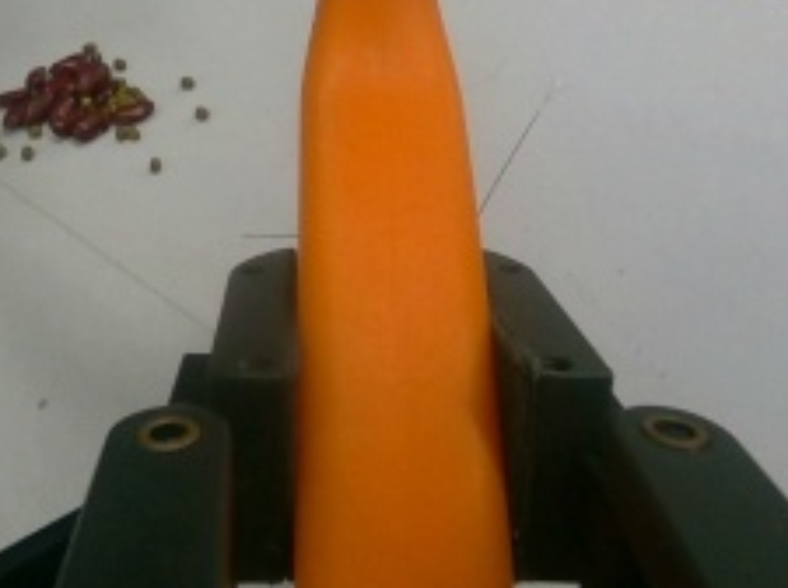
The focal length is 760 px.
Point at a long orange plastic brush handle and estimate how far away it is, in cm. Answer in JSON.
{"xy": [404, 575], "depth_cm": 7.4}
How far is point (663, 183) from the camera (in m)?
0.27
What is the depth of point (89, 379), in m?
0.22
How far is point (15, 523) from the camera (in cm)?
19.2
